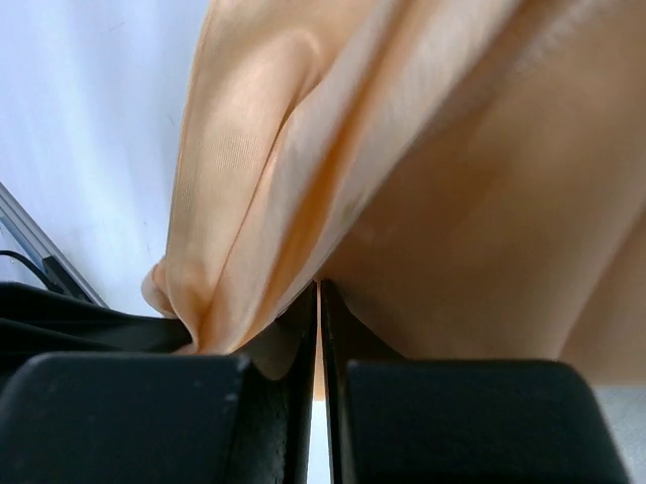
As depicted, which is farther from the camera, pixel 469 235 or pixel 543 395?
pixel 469 235

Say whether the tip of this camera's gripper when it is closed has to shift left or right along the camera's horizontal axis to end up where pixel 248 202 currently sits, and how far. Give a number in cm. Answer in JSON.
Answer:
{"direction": "left", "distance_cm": 2.7}

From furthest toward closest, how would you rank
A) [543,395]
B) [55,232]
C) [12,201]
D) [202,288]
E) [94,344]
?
[12,201], [55,232], [202,288], [94,344], [543,395]

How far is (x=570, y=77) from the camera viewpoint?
0.276ft

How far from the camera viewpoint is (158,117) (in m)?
0.20

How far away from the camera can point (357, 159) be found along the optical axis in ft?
0.40

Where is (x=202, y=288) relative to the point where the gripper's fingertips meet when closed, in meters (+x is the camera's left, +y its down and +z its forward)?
(0.054, 0.004, 0.034)

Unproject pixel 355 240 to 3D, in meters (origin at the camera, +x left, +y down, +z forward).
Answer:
(-0.010, 0.000, 0.130)

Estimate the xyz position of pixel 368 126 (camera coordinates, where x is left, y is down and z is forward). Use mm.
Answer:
(-13, -34, 116)

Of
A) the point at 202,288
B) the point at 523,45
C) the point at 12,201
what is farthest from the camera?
the point at 12,201

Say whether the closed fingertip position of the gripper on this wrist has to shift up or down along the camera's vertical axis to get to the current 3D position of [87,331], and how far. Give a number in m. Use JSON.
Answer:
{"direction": "down", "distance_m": 0.020}

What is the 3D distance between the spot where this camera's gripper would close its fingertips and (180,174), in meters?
0.08

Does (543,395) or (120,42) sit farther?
(120,42)

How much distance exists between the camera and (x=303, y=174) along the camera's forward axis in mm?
134

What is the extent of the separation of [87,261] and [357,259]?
32.5 cm

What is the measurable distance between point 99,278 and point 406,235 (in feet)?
1.08

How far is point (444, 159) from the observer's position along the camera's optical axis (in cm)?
10.6

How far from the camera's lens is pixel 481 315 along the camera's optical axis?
11.4 cm

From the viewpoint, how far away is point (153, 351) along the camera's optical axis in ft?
0.55

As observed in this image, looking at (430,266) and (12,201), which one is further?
(12,201)

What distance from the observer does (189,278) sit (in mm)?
185

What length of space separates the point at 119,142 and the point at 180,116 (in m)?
0.07

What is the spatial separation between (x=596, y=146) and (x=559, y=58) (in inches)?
0.81

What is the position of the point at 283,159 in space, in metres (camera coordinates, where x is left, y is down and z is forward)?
(0.014, -0.028, 0.137)

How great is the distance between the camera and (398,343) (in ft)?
0.45

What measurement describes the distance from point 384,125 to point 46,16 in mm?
250

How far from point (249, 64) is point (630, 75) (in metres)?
0.11
